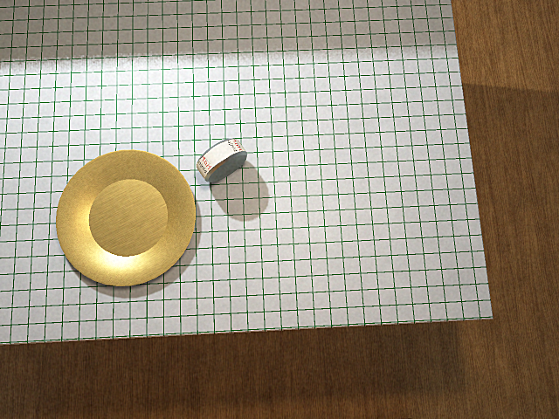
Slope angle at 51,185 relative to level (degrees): 0
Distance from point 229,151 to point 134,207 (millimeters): 204
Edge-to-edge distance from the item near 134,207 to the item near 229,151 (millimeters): 31
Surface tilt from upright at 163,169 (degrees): 76
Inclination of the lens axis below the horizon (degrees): 79
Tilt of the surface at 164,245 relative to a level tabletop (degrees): 17
